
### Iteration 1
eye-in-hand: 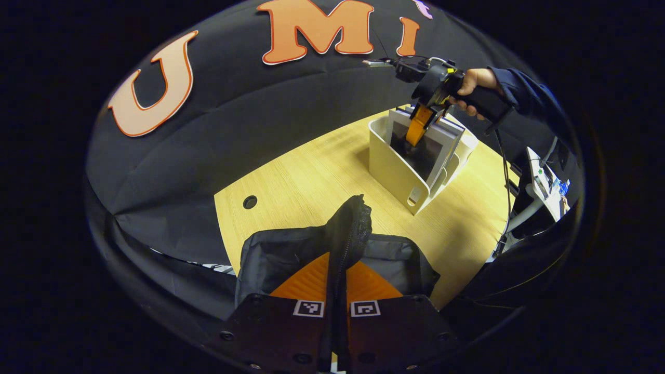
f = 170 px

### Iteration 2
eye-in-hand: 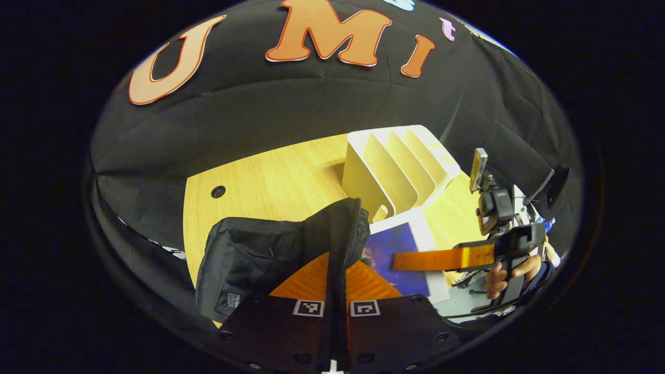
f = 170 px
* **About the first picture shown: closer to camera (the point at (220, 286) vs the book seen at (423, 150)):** The book seen at (423, 150).
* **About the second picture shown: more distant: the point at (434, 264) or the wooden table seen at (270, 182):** The wooden table seen at (270, 182).
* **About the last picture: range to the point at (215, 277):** 0.211 m.
